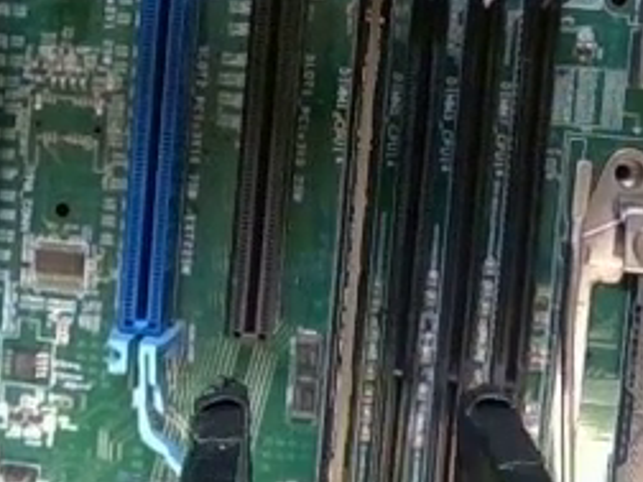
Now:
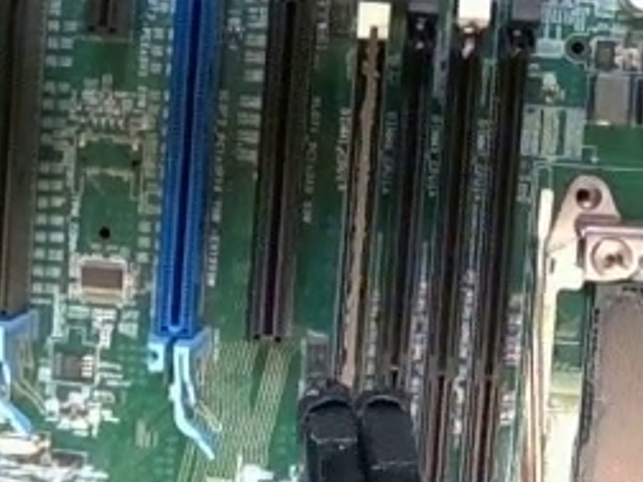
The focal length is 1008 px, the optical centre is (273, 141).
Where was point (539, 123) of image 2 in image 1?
[573, 87]
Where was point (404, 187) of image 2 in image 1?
[412, 159]
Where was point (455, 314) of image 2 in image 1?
[471, 311]
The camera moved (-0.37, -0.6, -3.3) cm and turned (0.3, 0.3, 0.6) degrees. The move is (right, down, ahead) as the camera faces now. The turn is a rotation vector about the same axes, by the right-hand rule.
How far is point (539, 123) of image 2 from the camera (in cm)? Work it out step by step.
Same point in image 1: (573, 87)
Lens distortion: small
Corrected for the turn = (573, 87) rotated by (-0.3, -0.3, -0.6) degrees = (567, 89)
Shift in y = 89 - 123 = -34 px
Pixels from centre = 89 - 141 = -52 px
Depth = (focal length * move down - pixels from centre * move ahead) / shift = (1008 * (-0.6) - (-52) * (-3.3)) / (-34) = (-604.8 - 171.6) / (-34) = -776.4 / (-34) = 22.8 cm
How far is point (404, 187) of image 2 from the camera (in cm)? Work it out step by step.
Same point in image 1: (412, 159)
Lens distortion: small
Corrected for the turn = (412, 159) rotated by (-0.3, -0.3, -0.6) degrees = (407, 163)
Shift in y = 163 - 187 = -24 px
Pixels from centre = 163 - 141 = 22 px
Depth = (focal length * move down - pixels from centre * move ahead) / shift = (1008 * (-0.6) - 22 * (-3.3)) / (-24) = (-604.8 - (-72.6)) / (-24) = -532.2 / (-24) = 22.2 cm
